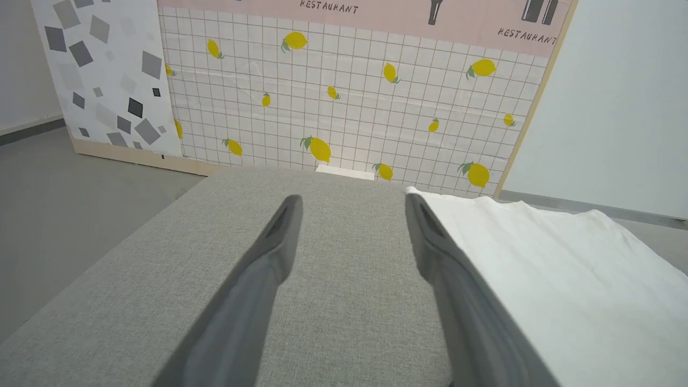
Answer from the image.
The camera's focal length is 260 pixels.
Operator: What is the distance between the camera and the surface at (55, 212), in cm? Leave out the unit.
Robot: 87
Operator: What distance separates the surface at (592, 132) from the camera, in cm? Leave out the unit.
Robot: 101
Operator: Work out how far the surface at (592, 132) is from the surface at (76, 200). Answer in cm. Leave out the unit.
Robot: 200
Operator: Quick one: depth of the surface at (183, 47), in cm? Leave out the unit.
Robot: 89
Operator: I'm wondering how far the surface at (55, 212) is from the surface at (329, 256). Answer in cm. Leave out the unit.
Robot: 114
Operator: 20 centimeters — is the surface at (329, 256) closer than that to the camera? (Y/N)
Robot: N
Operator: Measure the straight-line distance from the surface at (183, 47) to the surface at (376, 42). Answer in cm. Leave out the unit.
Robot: 66
